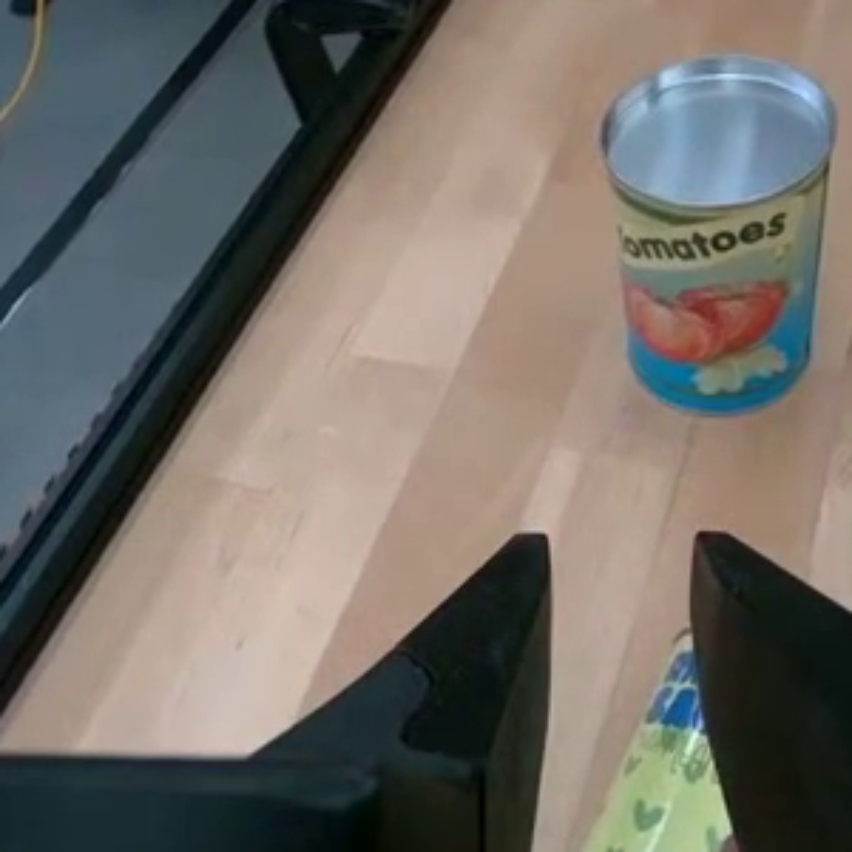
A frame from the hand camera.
Check whether the tomato can at pixel (719, 237) measures more than 4 centimetres from side to side. Yes.
how long is the tomato can at pixel (719, 237) Around 11.9 centimetres.
